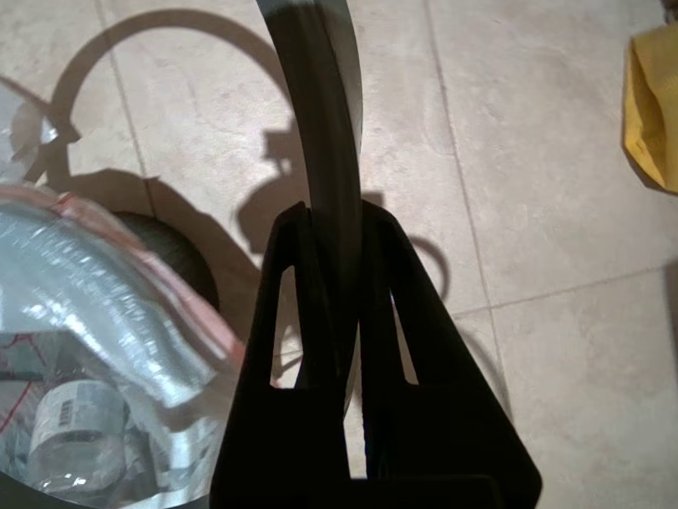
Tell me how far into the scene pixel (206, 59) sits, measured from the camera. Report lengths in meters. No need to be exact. 0.50 m
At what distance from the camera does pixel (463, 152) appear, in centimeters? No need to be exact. 53 cm
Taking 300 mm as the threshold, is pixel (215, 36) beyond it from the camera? yep
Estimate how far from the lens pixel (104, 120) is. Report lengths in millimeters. 504 mm
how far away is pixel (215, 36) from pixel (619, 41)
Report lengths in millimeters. 377 mm
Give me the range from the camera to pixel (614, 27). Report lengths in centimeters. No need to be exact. 51 cm
